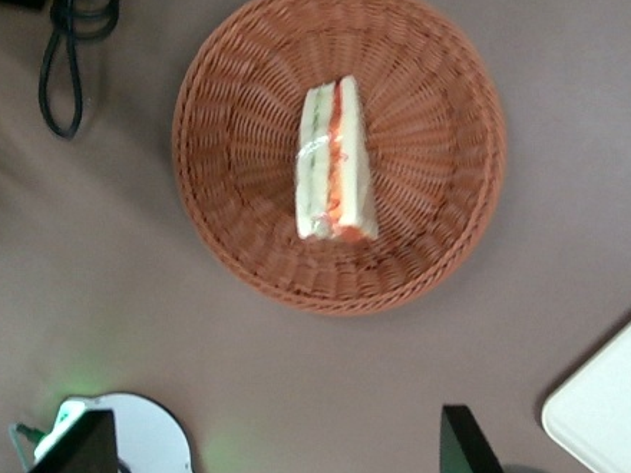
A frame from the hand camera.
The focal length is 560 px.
[request] How far does the surface at (425, 141) lie from the point of view of this shot in cm?
[reply] 50.5
[request] How far into the scene is the surface at (296, 142), counting from the camera in cm?
[reply] 52.8
[request] What distance separates the surface at (564, 151) from the camera in cm?
[reply] 49.6
[request] Please report the distance between the lens and the surface at (430, 26). I need it in cm.
[reply] 44.3
[request] Please report the distance between the lens and the surface at (484, 129). I need it in cm.
[reply] 45.7
[request] Find the distance between the surface at (425, 141) and the surface at (430, 26). I need it in cm.
[reply] 10.4
